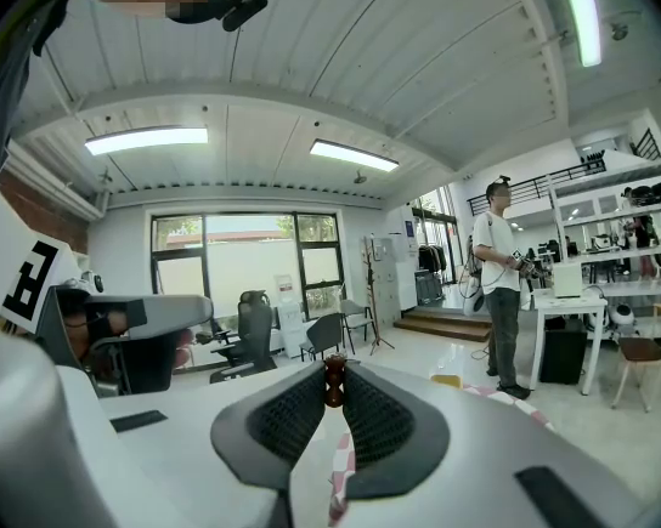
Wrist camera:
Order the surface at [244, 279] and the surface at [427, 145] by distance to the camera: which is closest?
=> The surface at [427, 145]
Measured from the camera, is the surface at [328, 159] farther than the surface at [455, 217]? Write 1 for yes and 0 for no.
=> 0
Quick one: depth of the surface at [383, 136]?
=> Around 1.82 metres
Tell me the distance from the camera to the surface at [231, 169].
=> Around 2.30 metres
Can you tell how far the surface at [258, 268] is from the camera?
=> Around 3.12 metres
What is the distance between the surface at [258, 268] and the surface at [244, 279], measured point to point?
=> Around 0.30 metres
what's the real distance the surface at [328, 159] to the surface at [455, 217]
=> Around 4.32 metres
